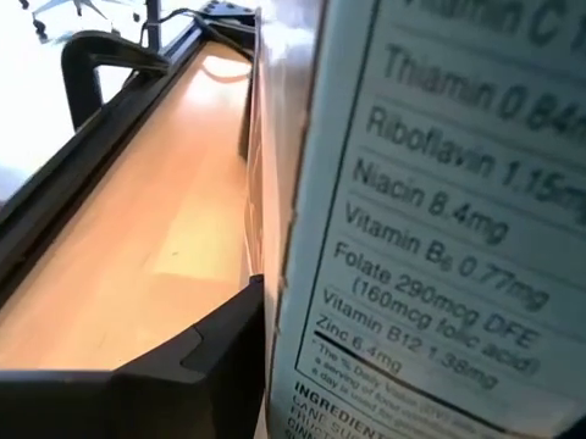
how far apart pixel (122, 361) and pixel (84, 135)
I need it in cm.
16.3 cm.
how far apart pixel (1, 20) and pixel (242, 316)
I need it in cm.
308.3 cm.
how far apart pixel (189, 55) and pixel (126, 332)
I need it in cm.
30.5 cm.
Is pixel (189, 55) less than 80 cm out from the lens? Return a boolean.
True
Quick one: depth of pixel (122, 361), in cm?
17.2 cm.
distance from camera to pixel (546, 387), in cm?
4.5 cm.
